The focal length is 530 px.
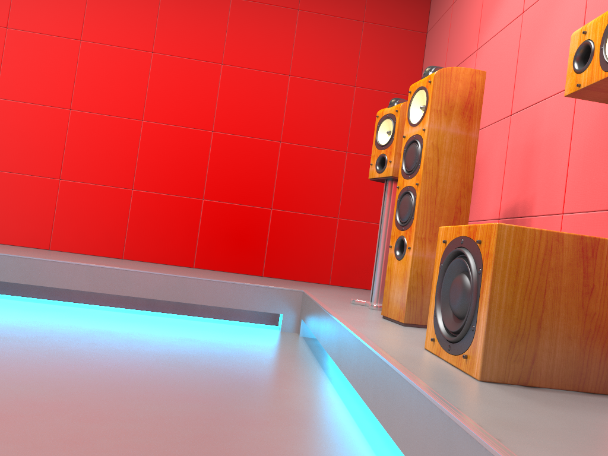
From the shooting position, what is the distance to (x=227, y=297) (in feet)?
9.91

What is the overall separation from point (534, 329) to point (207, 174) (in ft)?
9.70

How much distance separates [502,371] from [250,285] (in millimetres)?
2000

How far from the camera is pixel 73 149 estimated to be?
371cm

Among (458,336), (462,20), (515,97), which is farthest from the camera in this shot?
(462,20)

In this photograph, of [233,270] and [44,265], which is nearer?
[44,265]

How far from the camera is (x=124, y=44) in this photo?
3.77 m

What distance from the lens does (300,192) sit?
12.8ft

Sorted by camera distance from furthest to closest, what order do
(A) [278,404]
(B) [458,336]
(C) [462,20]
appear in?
1. (C) [462,20]
2. (A) [278,404]
3. (B) [458,336]

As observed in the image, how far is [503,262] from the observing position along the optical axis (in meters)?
1.19

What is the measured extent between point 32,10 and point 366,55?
240 centimetres

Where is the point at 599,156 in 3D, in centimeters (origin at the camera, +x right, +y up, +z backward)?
(102, 25, -182)

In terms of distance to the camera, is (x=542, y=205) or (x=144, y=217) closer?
(x=542, y=205)

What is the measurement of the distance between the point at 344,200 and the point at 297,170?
0.42 m

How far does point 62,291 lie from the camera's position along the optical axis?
3.11 m

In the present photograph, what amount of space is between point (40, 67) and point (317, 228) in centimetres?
226

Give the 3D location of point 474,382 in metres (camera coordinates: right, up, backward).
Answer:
(0.38, -0.34, -1.17)

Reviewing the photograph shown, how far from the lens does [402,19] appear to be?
4.01 metres

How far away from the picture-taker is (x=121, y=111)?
12.3 ft

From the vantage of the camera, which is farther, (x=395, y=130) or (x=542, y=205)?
(x=395, y=130)

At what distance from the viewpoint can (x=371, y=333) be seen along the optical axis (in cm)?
170

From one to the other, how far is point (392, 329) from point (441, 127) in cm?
80

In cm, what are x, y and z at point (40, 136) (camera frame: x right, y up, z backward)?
(-185, 64, -369)
